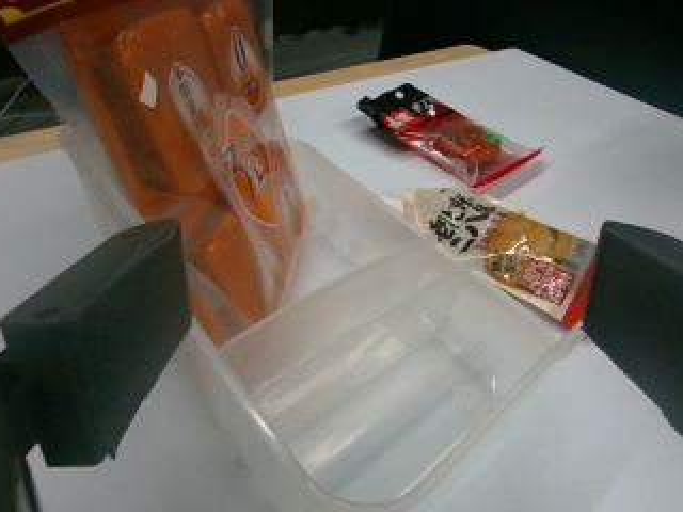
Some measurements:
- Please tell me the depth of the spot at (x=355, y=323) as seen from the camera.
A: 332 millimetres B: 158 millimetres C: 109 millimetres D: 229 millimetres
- D: 229 millimetres
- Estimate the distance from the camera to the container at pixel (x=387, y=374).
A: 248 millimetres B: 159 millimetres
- A: 248 millimetres
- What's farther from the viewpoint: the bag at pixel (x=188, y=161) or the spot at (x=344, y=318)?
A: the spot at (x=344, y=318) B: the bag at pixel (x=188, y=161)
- A: the spot at (x=344, y=318)
